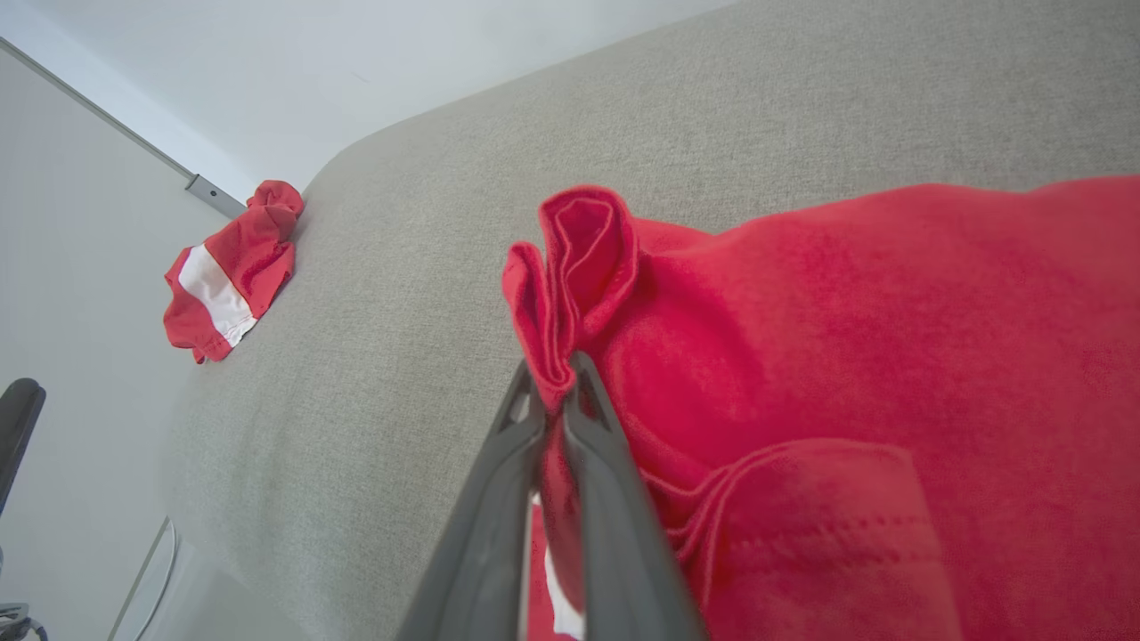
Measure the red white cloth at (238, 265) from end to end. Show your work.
Actual size ≈ 21.5 cm
Opposite edges: (170, 343), (300, 195)
Apparent size = √((300 - 170)² + (343 - 195)²) = 197 px
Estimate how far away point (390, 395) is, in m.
0.265
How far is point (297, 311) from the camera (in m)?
0.376
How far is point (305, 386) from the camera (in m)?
0.319
